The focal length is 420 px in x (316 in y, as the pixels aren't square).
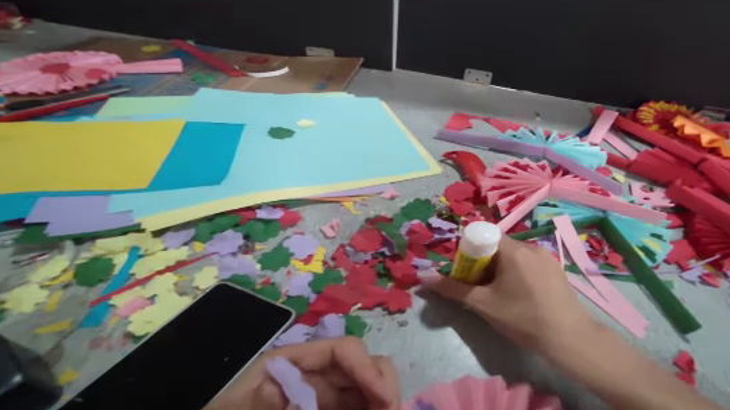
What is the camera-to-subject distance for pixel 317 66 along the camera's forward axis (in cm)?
70.5

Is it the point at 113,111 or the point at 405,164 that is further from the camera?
the point at 113,111

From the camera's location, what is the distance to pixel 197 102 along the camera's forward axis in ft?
2.068

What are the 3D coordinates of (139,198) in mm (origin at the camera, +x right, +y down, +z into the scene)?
(-210, -16, 495)

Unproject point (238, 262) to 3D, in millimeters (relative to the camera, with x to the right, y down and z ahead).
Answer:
(-102, 61, 431)

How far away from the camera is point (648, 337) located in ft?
1.144

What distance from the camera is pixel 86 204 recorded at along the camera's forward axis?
0.494m

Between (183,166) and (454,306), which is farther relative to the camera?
(183,166)

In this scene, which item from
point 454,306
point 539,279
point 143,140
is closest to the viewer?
point 539,279

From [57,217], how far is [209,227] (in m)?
0.134

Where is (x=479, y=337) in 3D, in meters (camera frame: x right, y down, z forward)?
(0.096, 0.140, 0.366)

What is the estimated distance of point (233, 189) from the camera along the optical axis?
0.495 metres

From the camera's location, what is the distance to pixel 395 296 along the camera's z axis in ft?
1.297

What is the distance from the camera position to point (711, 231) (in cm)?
38.9

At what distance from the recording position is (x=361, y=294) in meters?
0.399

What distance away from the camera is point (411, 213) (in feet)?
1.486

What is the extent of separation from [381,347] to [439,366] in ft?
0.159

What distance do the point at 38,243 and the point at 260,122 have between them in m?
0.252

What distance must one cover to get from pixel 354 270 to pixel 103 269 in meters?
0.204

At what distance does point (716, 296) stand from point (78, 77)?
870mm

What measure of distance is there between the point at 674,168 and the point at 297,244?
0.468m

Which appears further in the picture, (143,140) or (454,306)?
(143,140)

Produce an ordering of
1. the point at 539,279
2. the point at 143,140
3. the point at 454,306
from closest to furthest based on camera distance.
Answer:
the point at 539,279, the point at 454,306, the point at 143,140
